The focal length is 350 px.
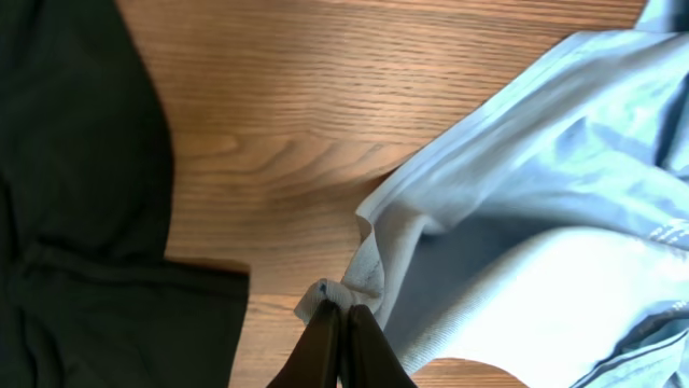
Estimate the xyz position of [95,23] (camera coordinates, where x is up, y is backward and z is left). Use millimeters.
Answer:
(104, -210, 152)

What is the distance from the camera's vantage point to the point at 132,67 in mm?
220

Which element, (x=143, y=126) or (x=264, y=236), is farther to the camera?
(x=264, y=236)

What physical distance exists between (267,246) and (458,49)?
0.196 m

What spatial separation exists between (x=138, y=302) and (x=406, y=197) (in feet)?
0.690

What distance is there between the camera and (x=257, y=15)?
0.222 m

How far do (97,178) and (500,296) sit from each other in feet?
0.954

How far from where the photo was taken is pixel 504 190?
0.261m

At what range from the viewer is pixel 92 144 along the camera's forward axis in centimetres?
22.6

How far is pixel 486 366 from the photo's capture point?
311 mm

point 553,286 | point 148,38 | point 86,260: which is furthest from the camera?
point 553,286

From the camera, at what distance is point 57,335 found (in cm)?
25.1

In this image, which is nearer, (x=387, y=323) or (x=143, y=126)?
(x=143, y=126)

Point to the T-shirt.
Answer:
(355,290)

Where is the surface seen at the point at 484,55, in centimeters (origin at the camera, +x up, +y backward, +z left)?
(9.7, -24.2, -9.7)

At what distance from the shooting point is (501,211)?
26.7 cm

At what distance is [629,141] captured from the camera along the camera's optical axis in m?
0.257

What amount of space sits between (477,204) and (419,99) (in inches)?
3.52
